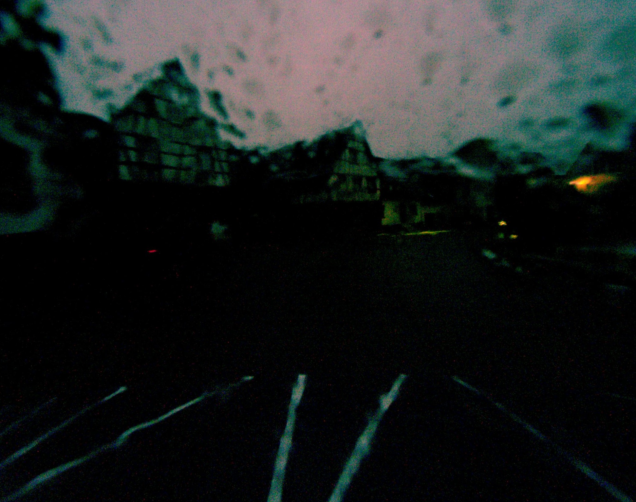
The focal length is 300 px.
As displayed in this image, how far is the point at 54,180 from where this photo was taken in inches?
391

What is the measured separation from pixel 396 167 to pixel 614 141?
20635 mm

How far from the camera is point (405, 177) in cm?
3539

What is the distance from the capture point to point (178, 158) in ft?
53.9

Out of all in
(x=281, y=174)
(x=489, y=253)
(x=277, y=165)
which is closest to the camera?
(x=489, y=253)

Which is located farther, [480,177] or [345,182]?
[480,177]

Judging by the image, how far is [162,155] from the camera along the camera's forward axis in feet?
51.7

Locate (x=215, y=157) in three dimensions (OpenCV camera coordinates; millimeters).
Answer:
(-6561, -5942, 18197)

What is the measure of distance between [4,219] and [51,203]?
148 inches

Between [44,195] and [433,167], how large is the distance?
49104 mm

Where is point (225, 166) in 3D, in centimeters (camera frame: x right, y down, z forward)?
(-603, -552, 1878)

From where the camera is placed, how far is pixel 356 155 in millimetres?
23817

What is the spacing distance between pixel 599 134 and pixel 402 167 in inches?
798

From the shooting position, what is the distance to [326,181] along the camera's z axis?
71.9 feet

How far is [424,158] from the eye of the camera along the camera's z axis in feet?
159

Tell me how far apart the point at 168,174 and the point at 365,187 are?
1520cm

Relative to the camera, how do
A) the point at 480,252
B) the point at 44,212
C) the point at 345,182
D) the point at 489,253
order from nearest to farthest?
the point at 44,212 → the point at 489,253 → the point at 480,252 → the point at 345,182

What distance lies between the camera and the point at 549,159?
4530 cm

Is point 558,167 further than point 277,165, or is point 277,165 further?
point 558,167

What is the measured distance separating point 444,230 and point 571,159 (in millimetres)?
12765

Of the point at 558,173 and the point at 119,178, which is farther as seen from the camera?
the point at 558,173

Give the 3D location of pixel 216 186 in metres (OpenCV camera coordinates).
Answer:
(-6.47, -4.12, 18.36)

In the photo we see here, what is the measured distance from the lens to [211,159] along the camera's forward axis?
58.7ft
